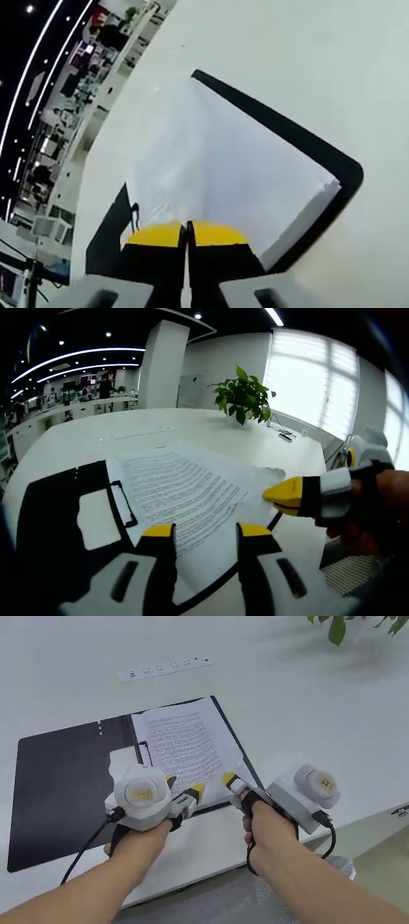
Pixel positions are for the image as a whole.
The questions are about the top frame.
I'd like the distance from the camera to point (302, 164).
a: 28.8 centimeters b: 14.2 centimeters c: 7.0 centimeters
b
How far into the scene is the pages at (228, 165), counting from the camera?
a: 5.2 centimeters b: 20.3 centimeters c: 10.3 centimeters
b
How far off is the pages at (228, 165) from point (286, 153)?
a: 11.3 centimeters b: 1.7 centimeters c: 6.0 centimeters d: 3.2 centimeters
c
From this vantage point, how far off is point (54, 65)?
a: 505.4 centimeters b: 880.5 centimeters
a
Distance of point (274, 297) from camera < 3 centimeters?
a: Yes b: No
b
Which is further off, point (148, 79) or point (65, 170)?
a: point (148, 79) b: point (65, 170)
b
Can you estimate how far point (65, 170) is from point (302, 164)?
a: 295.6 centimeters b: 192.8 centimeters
a
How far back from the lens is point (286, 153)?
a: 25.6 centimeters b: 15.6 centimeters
b
